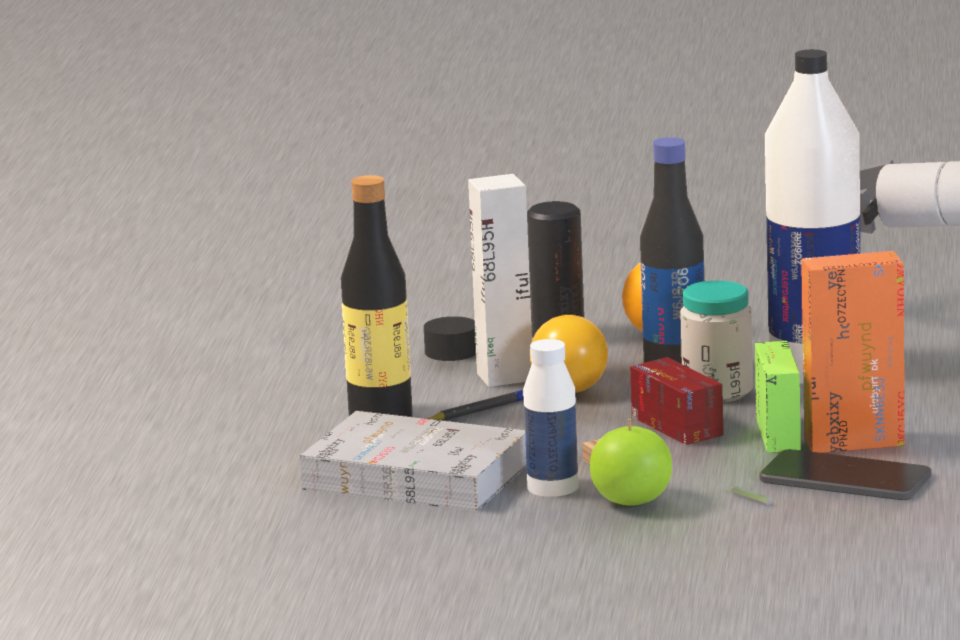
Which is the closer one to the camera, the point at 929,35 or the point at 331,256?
the point at 331,256

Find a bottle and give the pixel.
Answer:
(668, 253)

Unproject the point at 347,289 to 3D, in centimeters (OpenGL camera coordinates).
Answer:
(-12.2, 2.8, -343.6)

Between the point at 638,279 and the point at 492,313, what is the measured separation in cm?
18.1

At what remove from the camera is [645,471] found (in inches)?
126.99

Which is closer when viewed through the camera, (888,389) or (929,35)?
(888,389)

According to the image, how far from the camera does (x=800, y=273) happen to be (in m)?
3.495

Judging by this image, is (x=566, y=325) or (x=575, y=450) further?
(x=566, y=325)

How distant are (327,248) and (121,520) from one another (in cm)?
76.4

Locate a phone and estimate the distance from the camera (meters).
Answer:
[846, 474], 3.286 meters

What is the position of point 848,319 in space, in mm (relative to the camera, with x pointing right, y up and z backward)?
(328, 0, -3320)

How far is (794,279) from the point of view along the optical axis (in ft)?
11.482

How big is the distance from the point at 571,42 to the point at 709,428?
1.416m

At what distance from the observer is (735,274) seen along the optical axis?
384.4 centimetres

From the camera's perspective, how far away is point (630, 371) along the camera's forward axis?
3450 millimetres

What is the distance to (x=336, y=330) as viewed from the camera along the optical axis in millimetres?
3732

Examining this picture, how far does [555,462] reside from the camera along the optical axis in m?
3.278

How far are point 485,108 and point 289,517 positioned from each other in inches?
50.63

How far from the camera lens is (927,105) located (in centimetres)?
440.1
